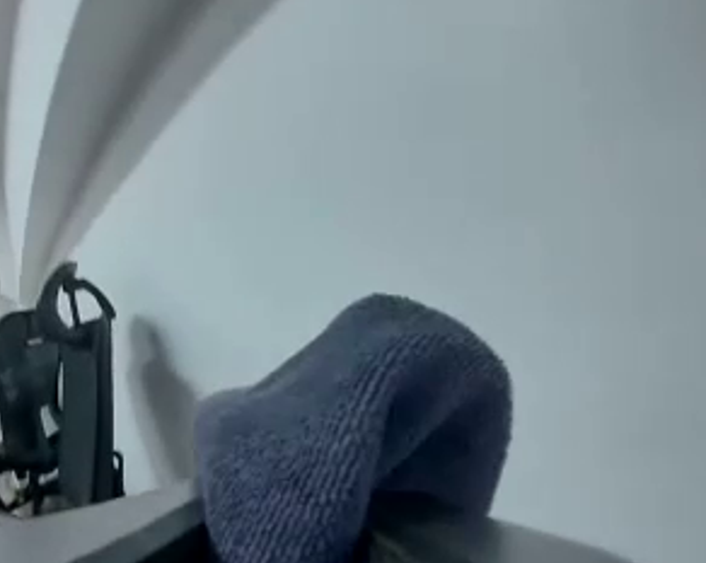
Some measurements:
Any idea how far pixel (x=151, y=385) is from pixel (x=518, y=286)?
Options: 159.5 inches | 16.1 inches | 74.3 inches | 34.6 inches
34.6 inches

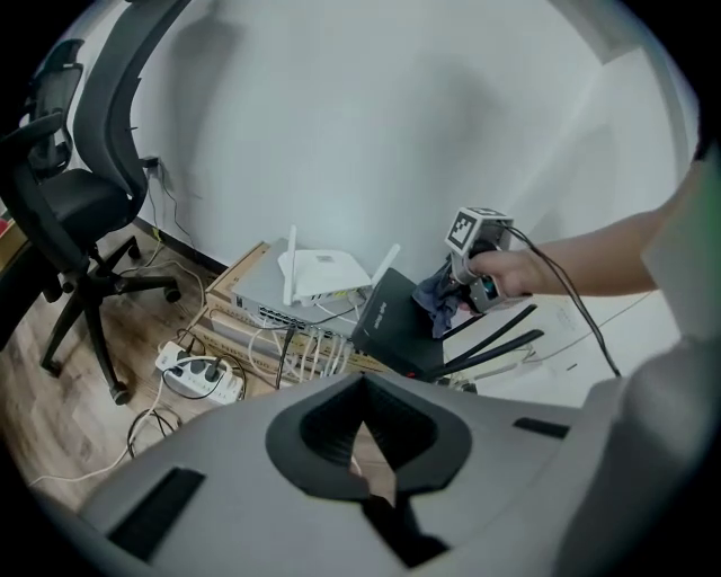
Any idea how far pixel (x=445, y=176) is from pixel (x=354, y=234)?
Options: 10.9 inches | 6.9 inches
10.9 inches

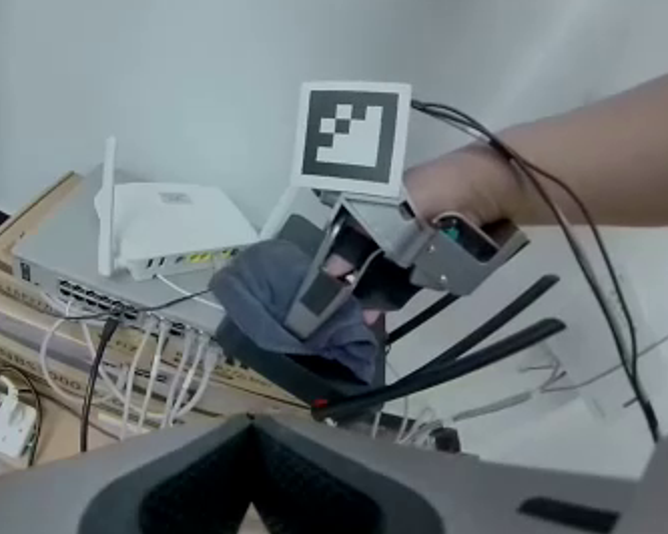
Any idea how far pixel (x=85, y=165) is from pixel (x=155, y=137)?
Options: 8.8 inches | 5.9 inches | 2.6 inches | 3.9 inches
5.9 inches

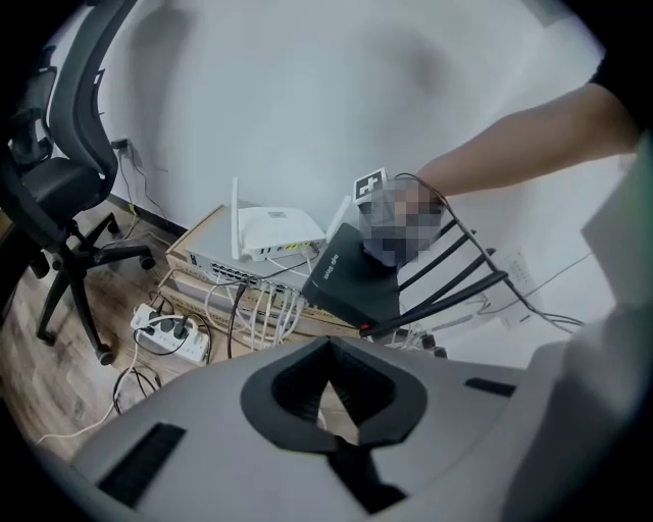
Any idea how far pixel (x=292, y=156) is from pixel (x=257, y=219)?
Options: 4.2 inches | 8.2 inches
8.2 inches

